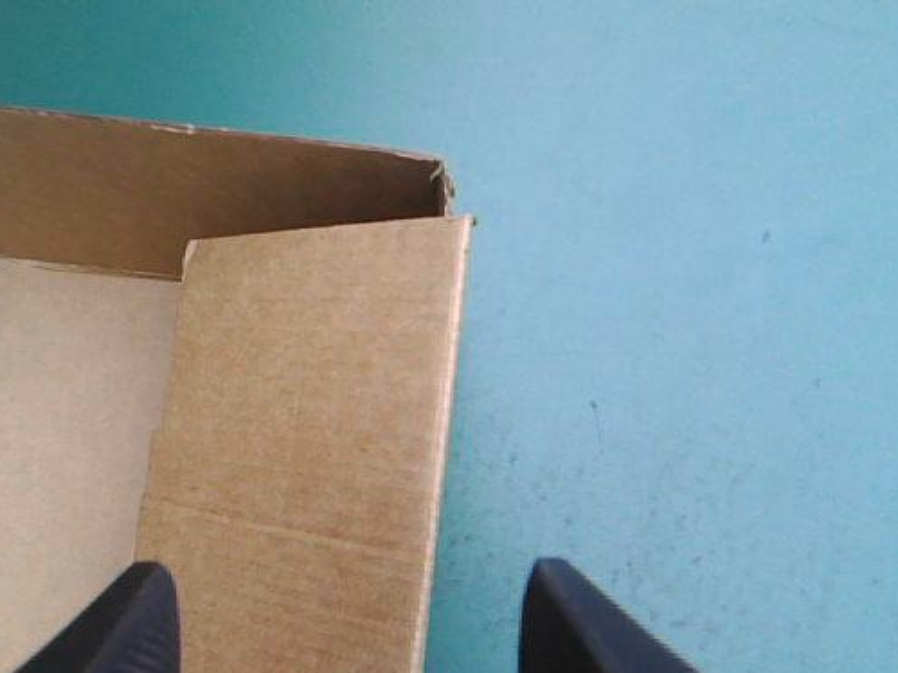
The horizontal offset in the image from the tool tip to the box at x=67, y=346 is 11 centimetres to the left.
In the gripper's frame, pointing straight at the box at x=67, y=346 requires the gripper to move down.
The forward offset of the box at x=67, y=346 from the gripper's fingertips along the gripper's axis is 23 centimetres.
